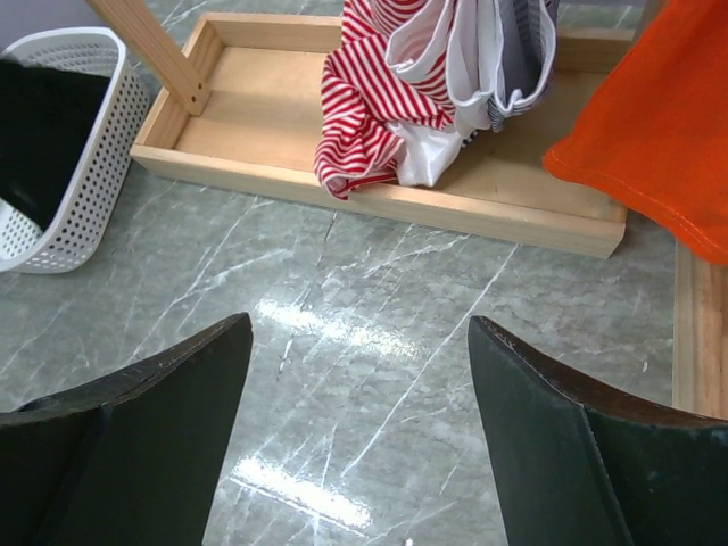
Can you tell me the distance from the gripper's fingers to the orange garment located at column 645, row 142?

It's 225 mm.

